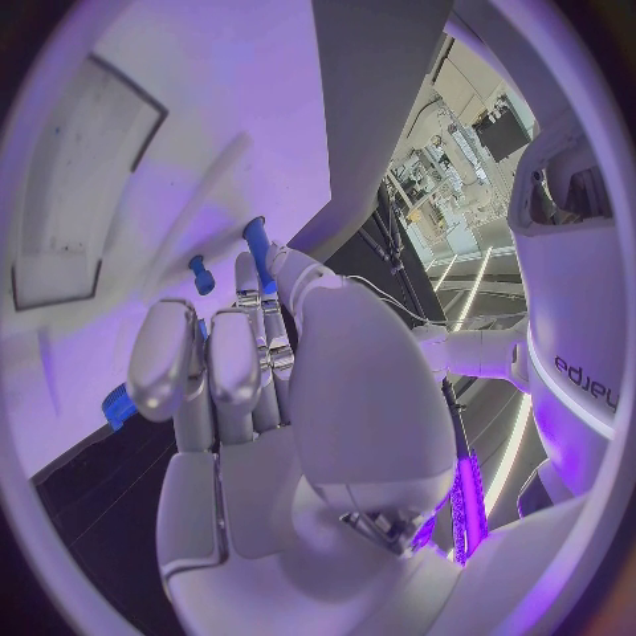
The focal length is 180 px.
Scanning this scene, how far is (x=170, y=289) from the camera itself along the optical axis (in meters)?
0.108

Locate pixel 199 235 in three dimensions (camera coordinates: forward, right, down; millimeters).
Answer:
(96, -71, -42)

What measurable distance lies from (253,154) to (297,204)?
89 mm

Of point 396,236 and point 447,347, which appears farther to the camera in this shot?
point 396,236

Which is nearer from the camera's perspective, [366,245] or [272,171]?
[272,171]

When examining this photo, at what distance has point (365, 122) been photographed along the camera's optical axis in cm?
12.4

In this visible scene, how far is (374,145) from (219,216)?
0.630 feet

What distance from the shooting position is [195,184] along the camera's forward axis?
0.068 m

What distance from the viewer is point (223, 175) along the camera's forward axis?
7.8cm

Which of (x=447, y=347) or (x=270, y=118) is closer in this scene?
(x=270, y=118)

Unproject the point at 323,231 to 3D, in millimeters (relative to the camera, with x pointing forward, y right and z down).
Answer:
(319, 24, -128)

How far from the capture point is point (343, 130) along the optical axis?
0.386 feet

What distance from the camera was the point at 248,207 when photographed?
115 mm

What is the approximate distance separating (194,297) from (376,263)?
2.111 ft

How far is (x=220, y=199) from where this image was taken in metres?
0.089

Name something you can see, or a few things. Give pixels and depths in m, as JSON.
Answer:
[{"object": "blue peg", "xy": [256, 243], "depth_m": 0.126}]

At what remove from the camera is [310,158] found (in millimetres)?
123

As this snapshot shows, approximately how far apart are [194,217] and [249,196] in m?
0.041
